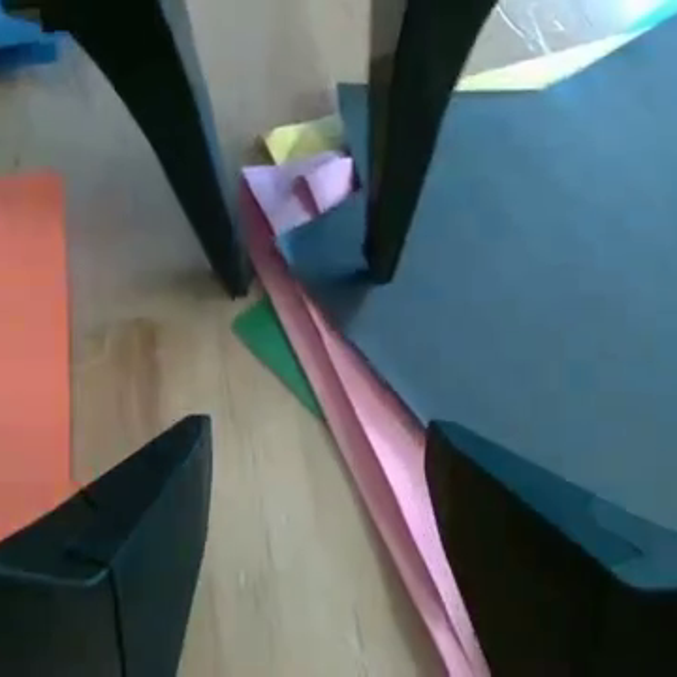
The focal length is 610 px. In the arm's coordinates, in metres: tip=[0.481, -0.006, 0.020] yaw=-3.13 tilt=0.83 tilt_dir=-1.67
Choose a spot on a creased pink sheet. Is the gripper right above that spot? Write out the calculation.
Creased pink sheet: at (375, 429)
Going straight down, the gripper lands at: (291, 490)
Gap right in the picture ≈ 0.020 m
Gap up in the picture ≈ 0.015 m
Picture right, in the arm's axes = (cos(yaw), sin(yaw)) = (cos(-3.13), sin(-3.13)) = (-1.000, -0.012)
Picture up, in the arm's axes = (-sin(yaw), cos(yaw)) = (0.012, -1.000)
Move = gap right × picture right + gap up × picture up = 0.020 × (-1.000, -0.012) + 0.015 × (0.012, -1.000) = (-0.020, -0.015) m
New position = tip + move = (0.481, -0.006) + (-0.020, -0.015) = (0.461, -0.021) m
Distance to move = √((-0.020)² + (-0.015)²) = 0.025 m
Lined up (within 0.02 m)? 0.025 ≥ 0.02, so no
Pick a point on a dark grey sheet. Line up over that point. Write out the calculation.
Dark grey sheet: at (617, 318)
Going straight down, the gripper lands at: (291, 490)
Gap right in the picture ≈ 0.094 m
Gap up in the picture ≈ 0.051 m
Picture right, in the arm's axes = (cos(yaw), sin(yaw)) = (cos(-3.13), sin(-3.13)) = (-1.000, -0.012)
Picture up, in the arm's axes = (-sin(yaw), cos(yaw)) = (0.012, -1.000)
Move = gap right × picture right + gap up × picture up = 0.094 × (-1.000, -0.012) + 0.051 × (0.012, -1.000) = (-0.093, -0.052) m
New position = tip + move = (0.481, -0.006) + (-0.093, -0.052) = (0.388, -0.058) m
Distance to move = √((-0.093)² + (-0.052)²) = 0.107 m
Lined up before the move (within 0.02 m)? 0.107 ≥ 0.02, so no
